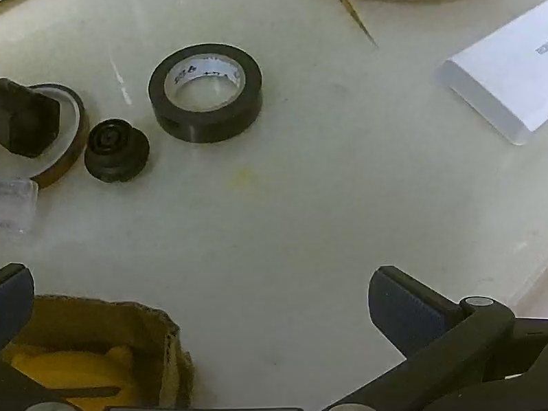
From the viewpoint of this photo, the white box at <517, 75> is 29.6cm away.
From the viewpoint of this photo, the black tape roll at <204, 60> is 34.9cm away.
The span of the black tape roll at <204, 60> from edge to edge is 7.2cm.
